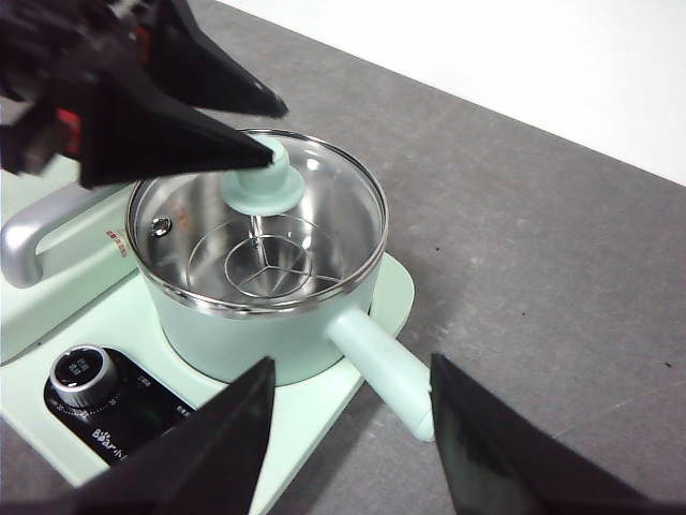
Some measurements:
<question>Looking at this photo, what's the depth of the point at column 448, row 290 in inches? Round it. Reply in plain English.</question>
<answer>Looks like 18 inches.</answer>
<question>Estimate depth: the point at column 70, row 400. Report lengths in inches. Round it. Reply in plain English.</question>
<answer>The camera is 11 inches from the point at column 70, row 400.</answer>
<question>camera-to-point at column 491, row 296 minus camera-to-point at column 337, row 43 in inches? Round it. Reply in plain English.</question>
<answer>I'd say -12 inches.</answer>
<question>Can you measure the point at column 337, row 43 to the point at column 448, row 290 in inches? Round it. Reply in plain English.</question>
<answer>Around 19 inches, point to point.</answer>
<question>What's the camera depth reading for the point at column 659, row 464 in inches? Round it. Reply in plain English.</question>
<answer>Roughly 14 inches.</answer>
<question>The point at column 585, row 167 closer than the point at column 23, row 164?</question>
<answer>No.</answer>
